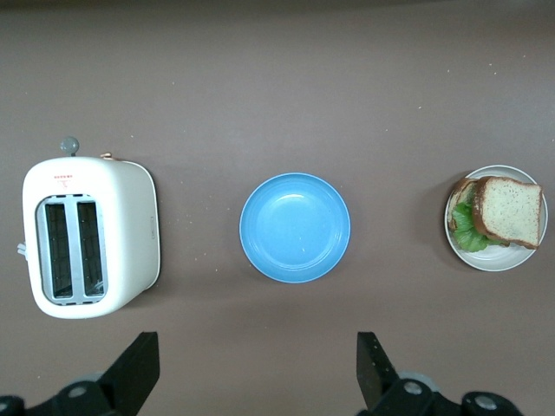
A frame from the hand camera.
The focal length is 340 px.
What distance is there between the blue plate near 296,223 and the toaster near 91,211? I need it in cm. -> My estimate is 33.1 cm.
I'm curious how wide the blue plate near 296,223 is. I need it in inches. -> I'd estimate 7.8 in.
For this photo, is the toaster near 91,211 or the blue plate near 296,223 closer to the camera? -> The toaster is closer.
